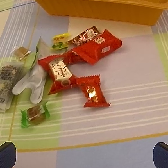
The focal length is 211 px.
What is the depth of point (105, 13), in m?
0.347
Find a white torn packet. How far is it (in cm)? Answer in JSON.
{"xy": [32, 83], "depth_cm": 28.5}
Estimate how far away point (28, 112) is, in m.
0.273
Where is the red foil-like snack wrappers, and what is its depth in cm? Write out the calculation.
Position in the image: (98, 47)
Opposite edges: (91, 39), (102, 57)
Size in pixels = sqrt((102 - 91)^2 + (57 - 39)^2) = 21 px
Actual size: about 3.1 cm
Distance = focal length * actual size / size in pixels = 211 * 3.1 / 21 = 31.1 cm
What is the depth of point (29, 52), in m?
0.355
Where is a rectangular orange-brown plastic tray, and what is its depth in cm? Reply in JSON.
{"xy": [102, 7], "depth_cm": 33.2}
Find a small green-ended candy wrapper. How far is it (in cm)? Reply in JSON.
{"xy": [34, 114], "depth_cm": 26.8}
